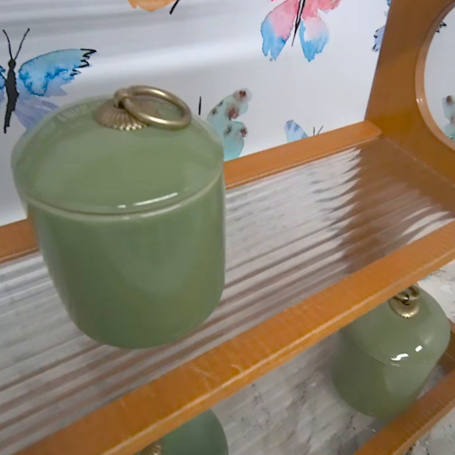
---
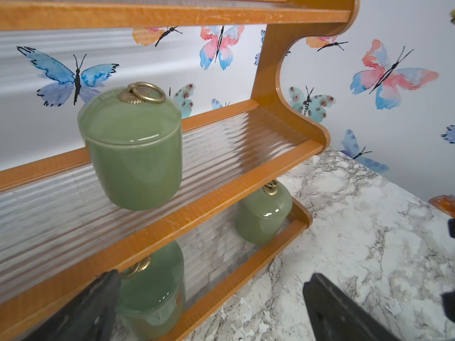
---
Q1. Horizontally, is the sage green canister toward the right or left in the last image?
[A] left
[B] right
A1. A

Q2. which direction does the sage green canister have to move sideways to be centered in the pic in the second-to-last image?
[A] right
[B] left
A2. A

